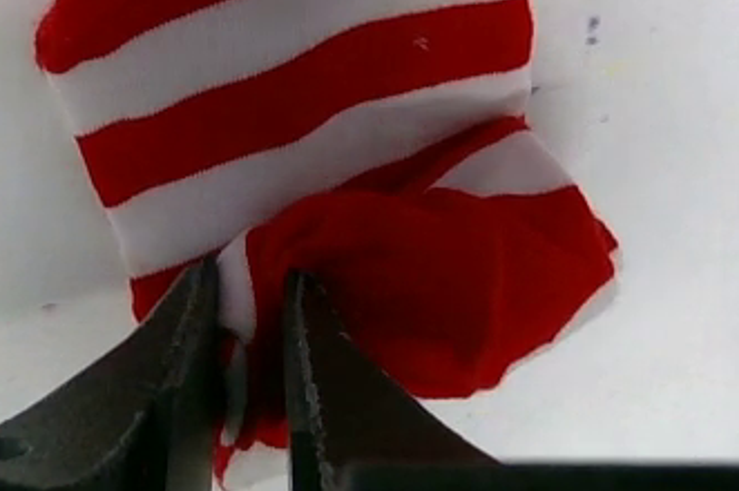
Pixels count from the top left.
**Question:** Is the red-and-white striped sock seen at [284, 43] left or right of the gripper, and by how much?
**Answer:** Right 5 mm.

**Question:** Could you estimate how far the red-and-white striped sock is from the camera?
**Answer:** 141 mm.

